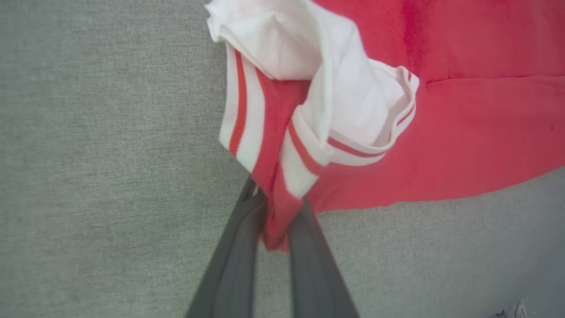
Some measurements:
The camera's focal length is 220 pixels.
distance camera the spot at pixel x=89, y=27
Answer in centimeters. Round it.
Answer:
13
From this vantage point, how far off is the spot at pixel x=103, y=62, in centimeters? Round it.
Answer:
13
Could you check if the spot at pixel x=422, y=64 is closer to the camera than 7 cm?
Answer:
No
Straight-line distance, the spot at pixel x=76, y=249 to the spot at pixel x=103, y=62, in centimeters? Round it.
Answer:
11
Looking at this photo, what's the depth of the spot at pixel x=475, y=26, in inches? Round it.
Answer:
7
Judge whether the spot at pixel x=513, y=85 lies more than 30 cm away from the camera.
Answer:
No
